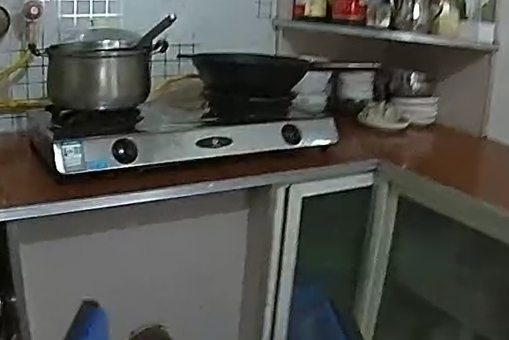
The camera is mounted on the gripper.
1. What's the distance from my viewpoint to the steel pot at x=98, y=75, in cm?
about 116.8 centimeters
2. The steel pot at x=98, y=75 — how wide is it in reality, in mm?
about 162 millimeters
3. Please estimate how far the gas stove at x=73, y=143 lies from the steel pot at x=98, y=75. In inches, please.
about 7.3 inches
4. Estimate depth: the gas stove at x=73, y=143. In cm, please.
about 107.0 centimeters
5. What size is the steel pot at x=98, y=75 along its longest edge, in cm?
about 23.6 centimeters
